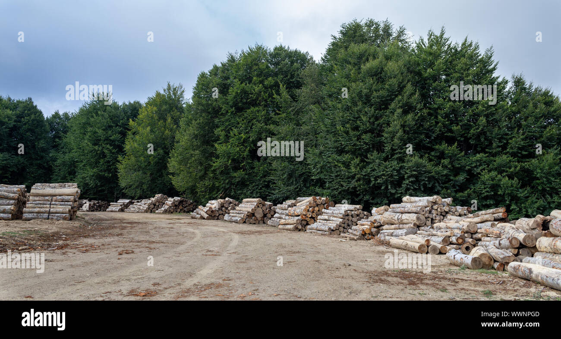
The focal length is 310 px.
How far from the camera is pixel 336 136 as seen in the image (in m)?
20.5

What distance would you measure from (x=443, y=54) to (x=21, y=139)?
5097cm

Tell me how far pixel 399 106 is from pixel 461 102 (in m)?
3.60

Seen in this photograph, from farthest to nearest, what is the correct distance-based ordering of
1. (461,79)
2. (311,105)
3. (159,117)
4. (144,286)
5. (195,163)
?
1. (159,117)
2. (195,163)
3. (311,105)
4. (461,79)
5. (144,286)

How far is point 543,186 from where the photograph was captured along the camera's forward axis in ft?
54.9

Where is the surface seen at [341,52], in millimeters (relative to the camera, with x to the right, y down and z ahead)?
(4536, -8642, 23219)

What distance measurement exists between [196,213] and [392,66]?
1850cm

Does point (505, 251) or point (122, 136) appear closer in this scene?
point (505, 251)

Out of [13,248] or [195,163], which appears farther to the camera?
[195,163]

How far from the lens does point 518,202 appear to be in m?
17.0

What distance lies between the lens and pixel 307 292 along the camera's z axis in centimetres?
571

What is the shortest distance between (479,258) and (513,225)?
105 inches

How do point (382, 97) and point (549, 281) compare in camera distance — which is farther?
point (382, 97)

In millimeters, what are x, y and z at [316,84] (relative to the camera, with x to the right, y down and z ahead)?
(2978, -6959, 25703)

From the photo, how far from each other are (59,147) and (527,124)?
186 feet

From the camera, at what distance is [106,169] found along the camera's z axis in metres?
42.6

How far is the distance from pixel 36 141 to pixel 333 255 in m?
50.2

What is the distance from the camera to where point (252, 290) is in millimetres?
5734

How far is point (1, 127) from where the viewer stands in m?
39.9

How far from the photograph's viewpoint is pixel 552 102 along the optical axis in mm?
18719

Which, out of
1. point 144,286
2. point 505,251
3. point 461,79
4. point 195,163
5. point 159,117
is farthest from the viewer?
point 159,117

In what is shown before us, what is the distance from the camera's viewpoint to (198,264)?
26.5ft

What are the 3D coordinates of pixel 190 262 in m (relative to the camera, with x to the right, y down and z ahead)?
(-2.41, 2.46, 8.38)
